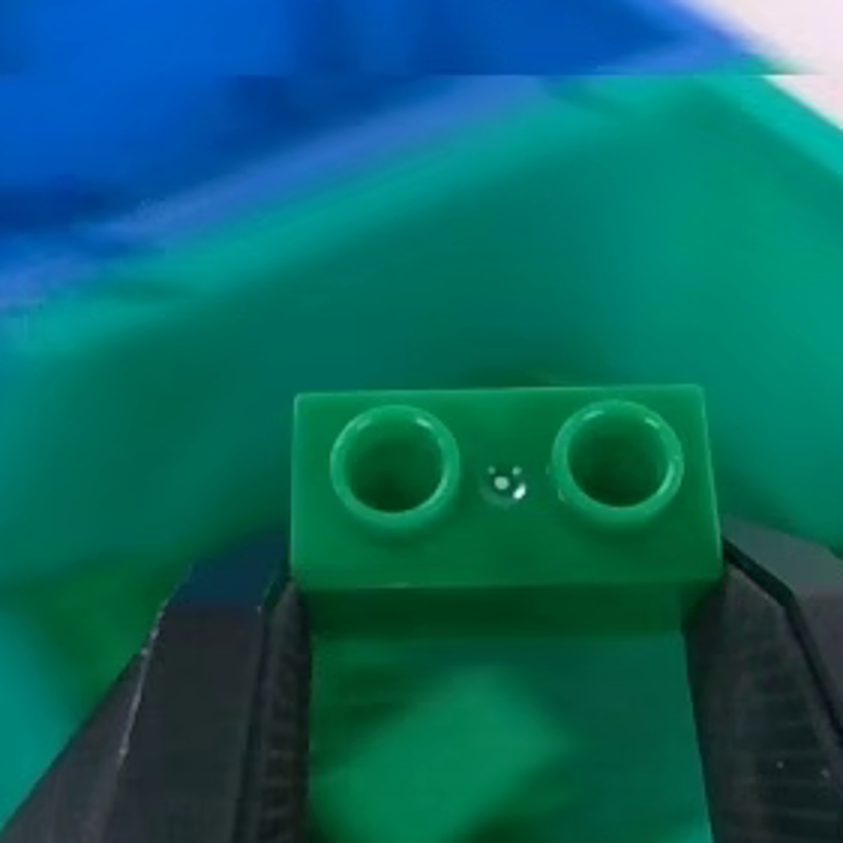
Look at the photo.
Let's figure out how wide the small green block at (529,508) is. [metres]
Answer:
0.018 m
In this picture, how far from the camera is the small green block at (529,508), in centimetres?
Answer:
8.8 cm
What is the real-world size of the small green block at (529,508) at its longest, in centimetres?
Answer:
3.1 cm
